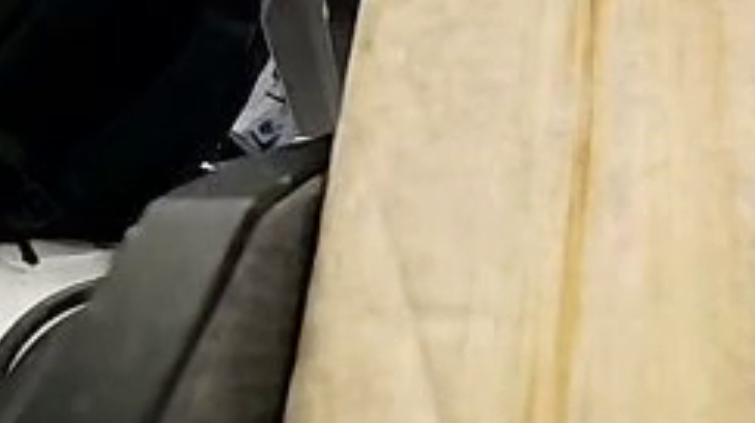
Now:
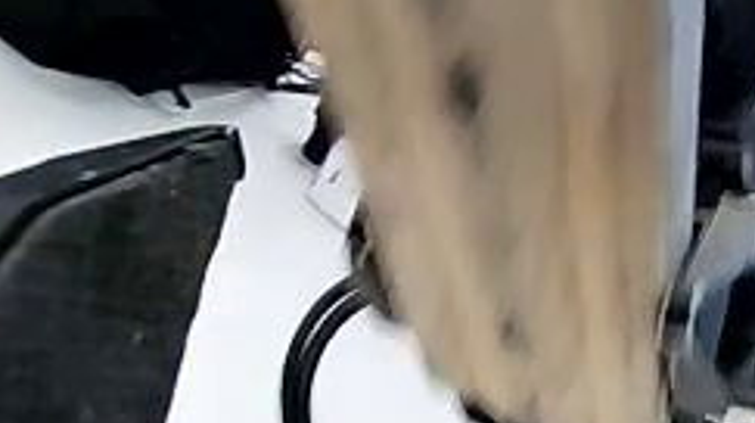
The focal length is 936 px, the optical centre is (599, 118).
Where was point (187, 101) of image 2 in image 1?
[36, 257]
